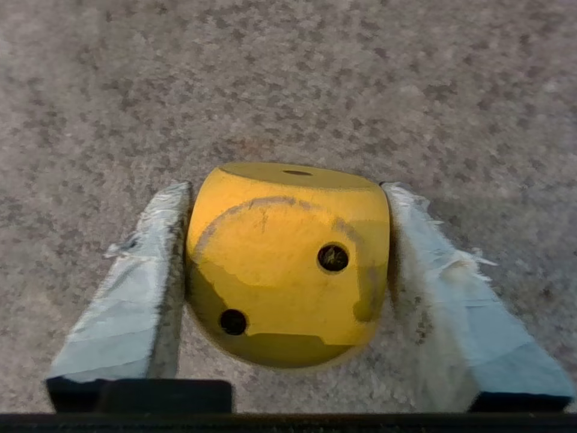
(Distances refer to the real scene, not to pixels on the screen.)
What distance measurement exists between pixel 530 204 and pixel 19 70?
184 mm

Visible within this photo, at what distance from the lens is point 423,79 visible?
0.411 ft

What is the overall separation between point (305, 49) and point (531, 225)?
0.093 m

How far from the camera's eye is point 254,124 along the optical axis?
0.133 metres

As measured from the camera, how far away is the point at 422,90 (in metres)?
0.126

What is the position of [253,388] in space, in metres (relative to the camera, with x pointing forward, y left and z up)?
(0.160, 0.015, -0.071)

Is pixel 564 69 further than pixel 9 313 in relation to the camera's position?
No

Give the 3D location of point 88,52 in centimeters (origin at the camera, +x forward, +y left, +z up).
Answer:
(13.2, 7.1, 5.8)

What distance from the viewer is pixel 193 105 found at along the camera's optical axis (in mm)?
133

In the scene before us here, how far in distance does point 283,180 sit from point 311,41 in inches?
2.00

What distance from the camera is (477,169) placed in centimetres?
13.1

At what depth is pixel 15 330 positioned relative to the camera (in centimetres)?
16.6

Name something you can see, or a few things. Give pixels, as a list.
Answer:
- yellow die (286, 264)

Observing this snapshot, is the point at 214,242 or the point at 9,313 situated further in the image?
the point at 9,313

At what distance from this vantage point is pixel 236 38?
0.416 feet

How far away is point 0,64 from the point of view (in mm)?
135

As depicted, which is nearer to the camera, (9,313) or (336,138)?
(336,138)

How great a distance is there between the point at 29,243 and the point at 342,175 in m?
0.131
